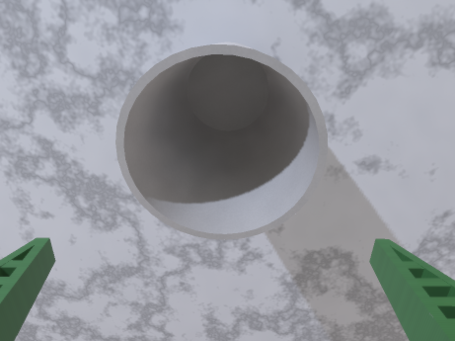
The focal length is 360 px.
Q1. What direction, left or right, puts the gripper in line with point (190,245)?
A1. Left

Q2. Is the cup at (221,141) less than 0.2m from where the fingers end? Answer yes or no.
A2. Yes

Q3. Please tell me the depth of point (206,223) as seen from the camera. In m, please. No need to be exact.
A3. 0.15m

